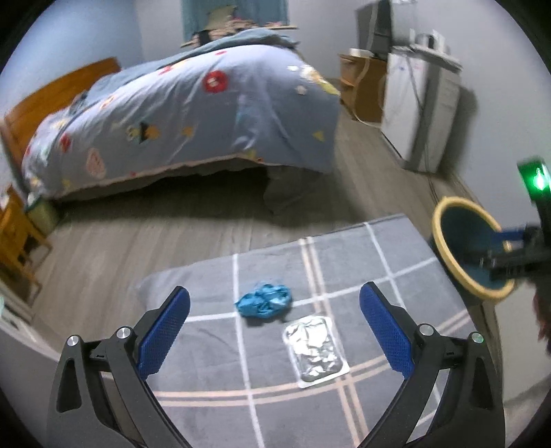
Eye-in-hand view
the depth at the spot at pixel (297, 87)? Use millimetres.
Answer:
~475 millimetres.
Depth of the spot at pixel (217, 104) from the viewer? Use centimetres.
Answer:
~52.0 centimetres.
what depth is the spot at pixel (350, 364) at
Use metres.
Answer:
~0.226 metres.
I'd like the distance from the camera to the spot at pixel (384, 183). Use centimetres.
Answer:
~82.5 centimetres.
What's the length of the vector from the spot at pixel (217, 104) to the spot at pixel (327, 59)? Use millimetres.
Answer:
~2710 millimetres.
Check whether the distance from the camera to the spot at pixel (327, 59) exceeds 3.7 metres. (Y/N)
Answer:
N.
